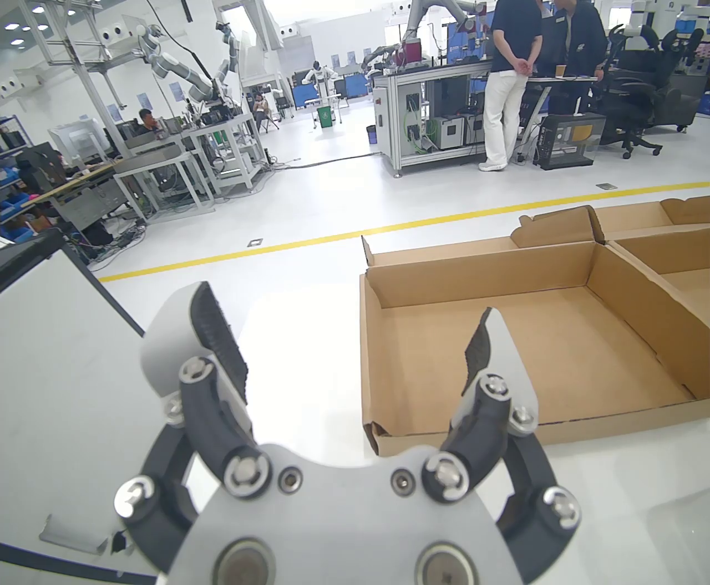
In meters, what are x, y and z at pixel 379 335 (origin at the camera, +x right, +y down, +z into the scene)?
(0.041, 0.048, 0.325)

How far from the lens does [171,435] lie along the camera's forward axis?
7.5 cm

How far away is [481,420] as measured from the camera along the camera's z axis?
70 mm

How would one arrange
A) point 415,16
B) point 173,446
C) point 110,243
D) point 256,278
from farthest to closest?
point 110,243 > point 415,16 > point 256,278 > point 173,446

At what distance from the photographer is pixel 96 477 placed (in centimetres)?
36.3

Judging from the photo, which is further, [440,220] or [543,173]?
[543,173]

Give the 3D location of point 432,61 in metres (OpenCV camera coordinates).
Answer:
(0.865, -2.343, 2.519)

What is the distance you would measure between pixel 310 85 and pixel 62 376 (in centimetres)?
711.4

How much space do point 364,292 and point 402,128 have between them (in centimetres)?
307.9

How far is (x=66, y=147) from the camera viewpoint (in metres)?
2.78

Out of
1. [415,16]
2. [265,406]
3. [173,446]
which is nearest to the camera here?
[173,446]

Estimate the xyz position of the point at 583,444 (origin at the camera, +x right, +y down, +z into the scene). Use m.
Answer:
(0.210, 0.131, 0.218)

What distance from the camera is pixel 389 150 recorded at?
2.92m

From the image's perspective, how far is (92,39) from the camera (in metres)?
2.73

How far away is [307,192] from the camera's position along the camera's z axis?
310.1cm

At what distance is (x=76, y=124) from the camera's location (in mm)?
2901

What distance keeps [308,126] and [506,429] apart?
693.4 cm

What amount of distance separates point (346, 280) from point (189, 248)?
176.2 cm

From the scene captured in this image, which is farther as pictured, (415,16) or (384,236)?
(415,16)

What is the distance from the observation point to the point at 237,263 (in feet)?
7.03

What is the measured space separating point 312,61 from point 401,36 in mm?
3167

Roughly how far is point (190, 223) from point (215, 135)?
1490mm

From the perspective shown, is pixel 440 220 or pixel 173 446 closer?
pixel 173 446
